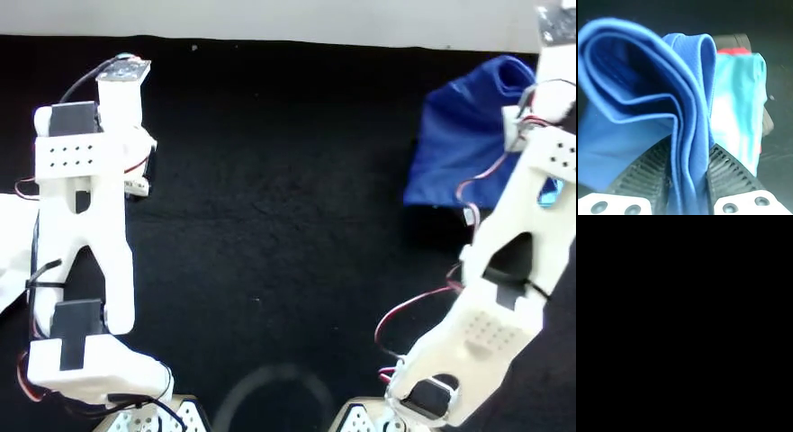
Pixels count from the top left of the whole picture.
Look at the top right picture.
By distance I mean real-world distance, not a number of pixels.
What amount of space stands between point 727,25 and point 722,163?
0.269 metres

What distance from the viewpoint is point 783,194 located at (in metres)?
0.302

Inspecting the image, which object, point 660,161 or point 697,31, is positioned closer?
point 660,161

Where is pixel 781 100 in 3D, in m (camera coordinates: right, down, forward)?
(0.154, -0.012, 0.320)

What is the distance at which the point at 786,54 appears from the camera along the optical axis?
33.0 cm

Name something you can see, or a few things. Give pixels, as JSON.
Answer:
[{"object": "cyan shirt", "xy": [738, 113]}, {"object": "red shirt", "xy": [733, 51]}]

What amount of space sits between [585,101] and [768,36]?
0.290 m

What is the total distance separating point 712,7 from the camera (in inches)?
12.29

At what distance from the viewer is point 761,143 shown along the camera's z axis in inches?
12.01

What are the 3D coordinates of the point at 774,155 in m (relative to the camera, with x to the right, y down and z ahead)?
(0.136, 0.074, 0.307)

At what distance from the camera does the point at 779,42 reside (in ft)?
1.082

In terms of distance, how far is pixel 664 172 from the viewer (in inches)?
3.86

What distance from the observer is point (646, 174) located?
0.312 ft

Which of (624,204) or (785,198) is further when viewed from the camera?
(785,198)

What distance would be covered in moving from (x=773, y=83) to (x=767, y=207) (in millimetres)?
281

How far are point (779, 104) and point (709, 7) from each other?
0.188m

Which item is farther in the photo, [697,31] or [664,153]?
[697,31]

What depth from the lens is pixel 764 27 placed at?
0.327 m
